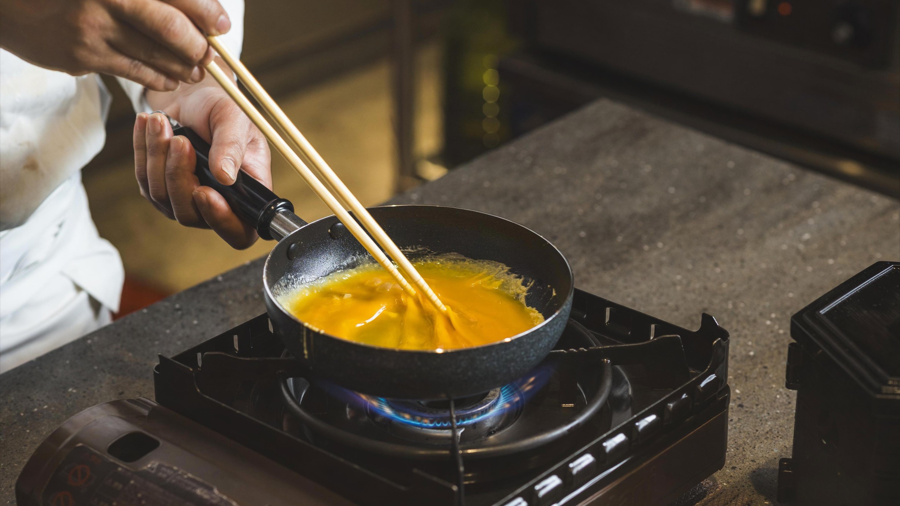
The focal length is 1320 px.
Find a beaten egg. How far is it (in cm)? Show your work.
Pixel: (415, 316)
Edges: (282, 305), (537, 310)
Size in the image = √((537 − 282)² + (310 − 305)²) = 255 px
Physical size ≈ 17.3 cm
Distance from the camera = focal length × physical size ÷ size in the image = 1320 × 17.3 ÷ 255 = 89.6 cm
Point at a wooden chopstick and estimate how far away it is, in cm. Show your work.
Pixel: (326, 171)
Edges: (210, 36), (445, 309)
Size in the image = √((445 − 210)² + (309 − 36)²) = 360 px
Physical size ≈ 23.4 cm
Distance from the camera = focal length × physical size ÷ size in the image = 1320 × 23.4 ÷ 360 = 85.8 cm
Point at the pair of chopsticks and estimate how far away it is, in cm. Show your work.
Pixel: (320, 171)
Edges: (209, 36), (441, 312)
Size in the image = √((441 − 209)² + (312 − 36)²) = 361 px
Physical size ≈ 23.3 cm
Distance from the camera = focal length × physical size ÷ size in the image = 1320 × 23.3 ÷ 361 = 85.2 cm
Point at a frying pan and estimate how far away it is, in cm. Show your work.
Pixel: (420, 238)
Edges: (175, 132), (558, 338)
Size in the image = √((558 − 175)² + (338 − 132)²) = 435 px
Physical size ≈ 29.4 cm
Distance from the camera = focal length × physical size ÷ size in the image = 1320 × 29.4 ÷ 435 = 89.2 cm
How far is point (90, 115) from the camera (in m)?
1.221
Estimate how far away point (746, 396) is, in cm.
99.5
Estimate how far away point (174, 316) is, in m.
1.102
